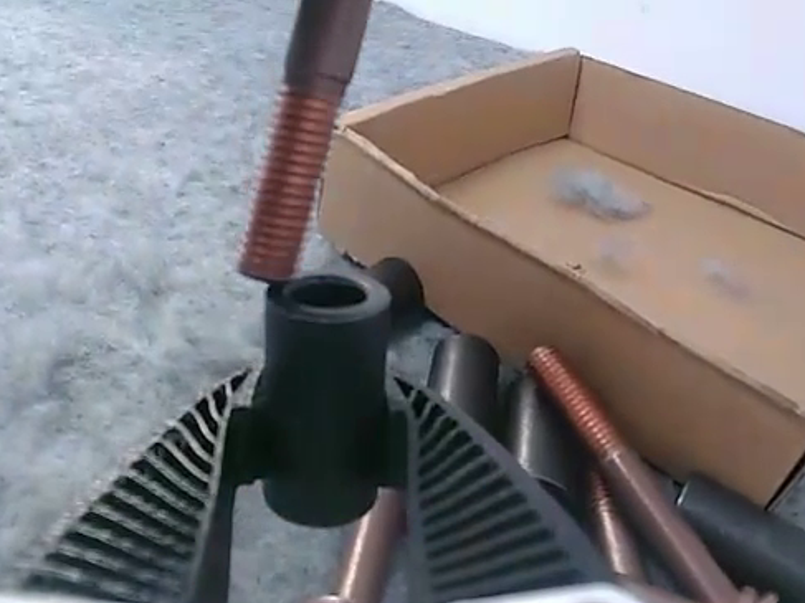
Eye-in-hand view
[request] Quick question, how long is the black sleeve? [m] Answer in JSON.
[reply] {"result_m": 0.036}
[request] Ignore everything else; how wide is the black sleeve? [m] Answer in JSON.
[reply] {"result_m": 0.020}
